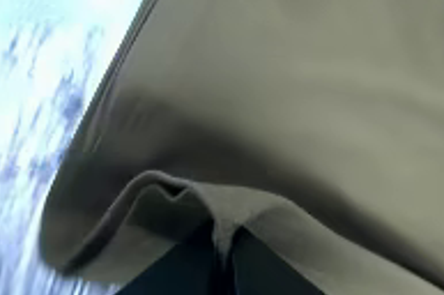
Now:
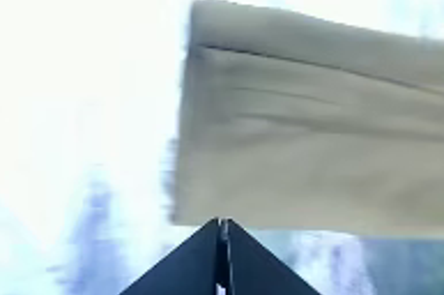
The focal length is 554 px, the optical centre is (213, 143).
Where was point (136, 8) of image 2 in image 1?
out of view
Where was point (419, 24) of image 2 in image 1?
out of view
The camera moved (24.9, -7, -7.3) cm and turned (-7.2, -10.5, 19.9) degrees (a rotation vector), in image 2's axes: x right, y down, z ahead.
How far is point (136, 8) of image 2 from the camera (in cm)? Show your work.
Match in image 1: out of view, so can't triangulate
Depth by eye: about 35.1 cm
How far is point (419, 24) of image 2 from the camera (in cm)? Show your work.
Match in image 1: out of view, so can't triangulate
Depth by eye: about 42.9 cm
